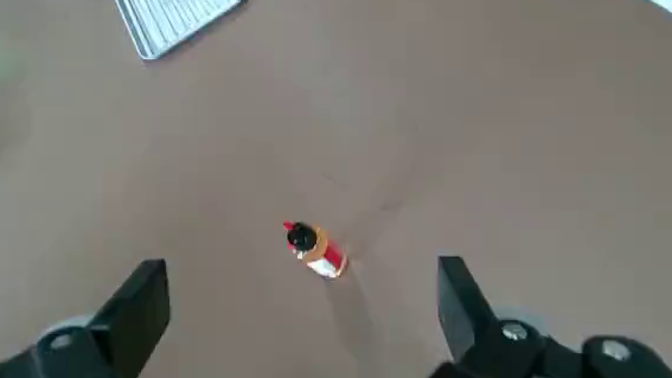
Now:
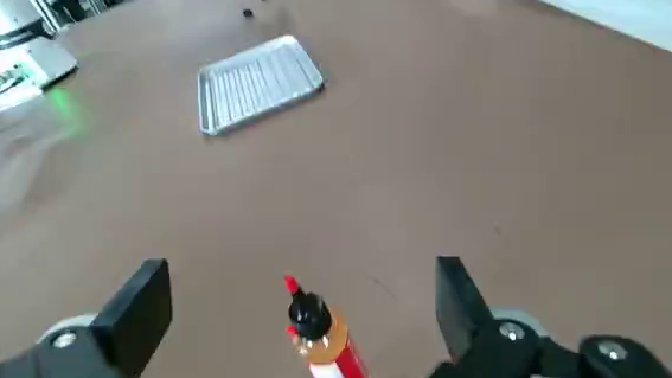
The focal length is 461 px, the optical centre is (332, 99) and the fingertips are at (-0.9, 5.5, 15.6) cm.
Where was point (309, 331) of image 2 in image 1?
[304, 246]
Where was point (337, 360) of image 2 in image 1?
[324, 255]
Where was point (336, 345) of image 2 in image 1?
[321, 247]
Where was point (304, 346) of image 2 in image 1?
[300, 254]
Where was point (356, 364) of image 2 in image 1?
[335, 252]
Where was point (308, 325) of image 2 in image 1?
[303, 244]
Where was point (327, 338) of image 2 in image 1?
[316, 245]
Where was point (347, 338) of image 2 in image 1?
[328, 242]
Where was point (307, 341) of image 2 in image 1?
[303, 252]
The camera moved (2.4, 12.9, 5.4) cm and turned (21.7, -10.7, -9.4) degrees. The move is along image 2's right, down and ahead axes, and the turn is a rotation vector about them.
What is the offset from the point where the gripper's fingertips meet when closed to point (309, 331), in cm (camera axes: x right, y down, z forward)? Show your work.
In image 1: (304, 246)
Lens distortion: small
With the camera's turn undone = (304, 246) rotated by (-21.7, 10.7, 9.4) degrees = (349, 476)
Shift in y = 476 - 331 = 145 px
Pixels from centre = 476 - 99 = 377 px
Depth = (focal length * move down - pixels from centre * move ahead) / shift = (461 * 12.9 - 377 * 5.4) / 145 = (5946.9 - 2035.8) / 145 = 3911.1 / 145 = 27.0 cm
Right of the camera = (x - centre x) * depth / focal length = (309 - 332) * 27.0 / 461 = -1.3 cm
Down from the camera = (y - centre y) * depth / focal length = (331 - 99) * 27.0 / 461 = 13.6 cm
Offset = (right, down, depth) - fingertips = (-1.3, 13.6, 27.0) - (-0.9, 5.5, 15.6) = (-0.4, 8.1, 11.4) cm
Is that point where the fingertips would close? no
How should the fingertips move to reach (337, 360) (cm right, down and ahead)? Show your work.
In image 1: (324, 255)
Lens distortion: small
With the camera's turn undone = (324, 255) rotated by (-21.7, 10.7, 9.4) degrees = (371, 497)
Shift in y = 497 - 360 = 137 px
Pixels from centre = 497 - 99 = 398 px
Depth = (focal length * move down - pixels from centre * move ahead) / shift = (461 * 12.9 - 398 * 5.4) / 137 = (5946.9 - 2149.2) / 137 = 3797.7 / 137 = 27.7 cm
Right of the camera ~ 0.3 cm
Down from the camera ~ 15.9 cm
Offset = (right, down, depth) - fingertips = (0.3, 15.9, 27.7) - (-0.9, 5.5, 15.6) = (1.2, 10.4, 12.1) cm
Is that point where the fingertips would close? no
